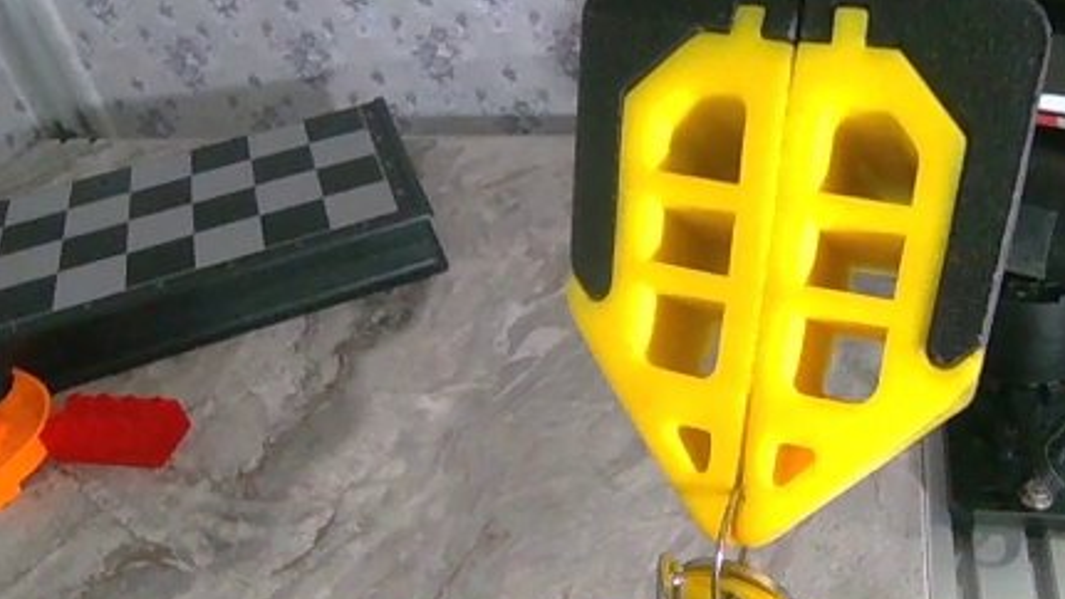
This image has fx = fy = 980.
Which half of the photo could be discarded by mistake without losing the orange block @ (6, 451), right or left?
right
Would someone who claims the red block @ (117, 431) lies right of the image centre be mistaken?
yes
